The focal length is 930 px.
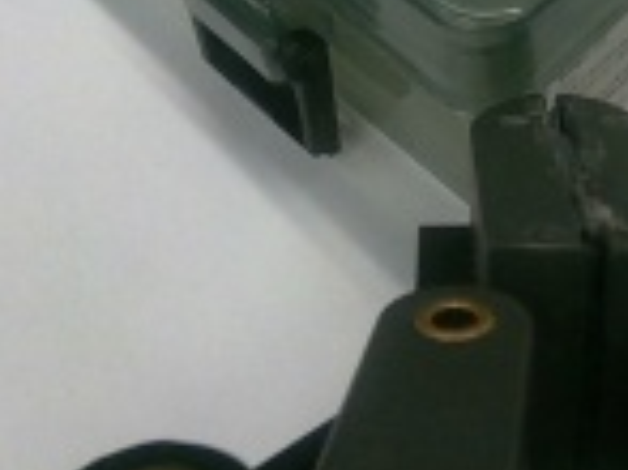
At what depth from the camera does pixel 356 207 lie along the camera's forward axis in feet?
0.44

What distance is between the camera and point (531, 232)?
0.252 feet

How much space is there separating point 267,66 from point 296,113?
11 millimetres

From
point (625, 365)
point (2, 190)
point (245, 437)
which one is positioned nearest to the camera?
point (625, 365)

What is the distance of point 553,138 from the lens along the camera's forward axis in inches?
3.53

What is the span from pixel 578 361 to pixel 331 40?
0.06 meters

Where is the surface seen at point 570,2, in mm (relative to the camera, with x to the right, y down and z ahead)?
(27, -24, 93)

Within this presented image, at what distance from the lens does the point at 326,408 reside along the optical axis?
0.399ft

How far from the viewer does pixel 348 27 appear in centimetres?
11.2

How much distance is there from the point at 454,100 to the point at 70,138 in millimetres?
74

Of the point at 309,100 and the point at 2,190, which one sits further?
the point at 2,190

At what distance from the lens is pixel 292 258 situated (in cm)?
13.2

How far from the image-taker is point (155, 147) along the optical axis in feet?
0.48

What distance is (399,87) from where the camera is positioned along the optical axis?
117 mm

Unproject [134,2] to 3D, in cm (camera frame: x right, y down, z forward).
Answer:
(-2.9, -3.9, 16.0)

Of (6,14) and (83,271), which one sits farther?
(6,14)

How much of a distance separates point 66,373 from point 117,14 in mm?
61

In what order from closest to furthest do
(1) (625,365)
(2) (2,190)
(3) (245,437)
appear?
(1) (625,365), (3) (245,437), (2) (2,190)

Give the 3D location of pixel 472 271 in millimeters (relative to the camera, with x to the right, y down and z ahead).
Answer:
(15, 3, 85)

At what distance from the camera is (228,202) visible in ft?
0.45

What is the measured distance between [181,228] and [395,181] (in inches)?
1.22
